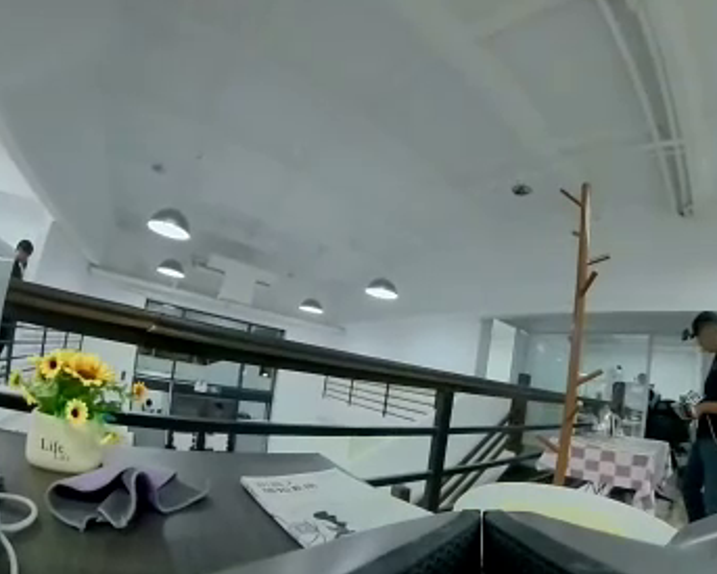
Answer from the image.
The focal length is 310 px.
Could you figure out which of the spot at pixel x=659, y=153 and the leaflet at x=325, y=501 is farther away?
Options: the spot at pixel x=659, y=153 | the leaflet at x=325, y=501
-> the spot at pixel x=659, y=153
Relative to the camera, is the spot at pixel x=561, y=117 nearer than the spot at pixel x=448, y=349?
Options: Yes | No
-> Yes
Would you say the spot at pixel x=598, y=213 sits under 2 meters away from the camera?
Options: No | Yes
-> No
